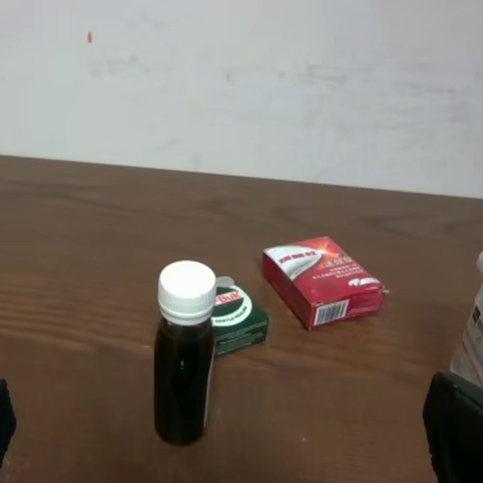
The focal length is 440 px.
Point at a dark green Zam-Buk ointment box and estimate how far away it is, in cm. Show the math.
Position in the image: (239, 319)
Edges: (237, 286), (243, 347)
Size in pixels = sqrt((243 - 237)^2 + (347 - 286)^2) = 61 px
Actual size: about 4.8 cm
Distance from the camera = focal length * actual size / size in pixels = 440 * 4.8 / 61 = 34.6 cm
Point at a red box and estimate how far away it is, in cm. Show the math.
Position in the image: (329, 289)
Edges: (276, 292), (365, 269)
Size in pixels = sqrt((365 - 276)^2 + (292 - 269)^2) = 92 px
Actual size: about 7.7 cm
Distance from the camera = focal length * actual size / size in pixels = 440 * 7.7 / 92 = 36.8 cm
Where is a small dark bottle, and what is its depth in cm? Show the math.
Position in the image: (185, 283)
Edges: (154, 351), (212, 352)
Size in pixels = sqrt((212 - 154)^2 + (352 - 351)^2) = 58 px
Actual size: about 3.0 cm
Distance from the camera = focal length * actual size / size in pixels = 440 * 3.0 / 58 = 22.8 cm
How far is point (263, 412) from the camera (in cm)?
28.7
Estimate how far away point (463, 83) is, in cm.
52.3
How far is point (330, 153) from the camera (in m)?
0.58
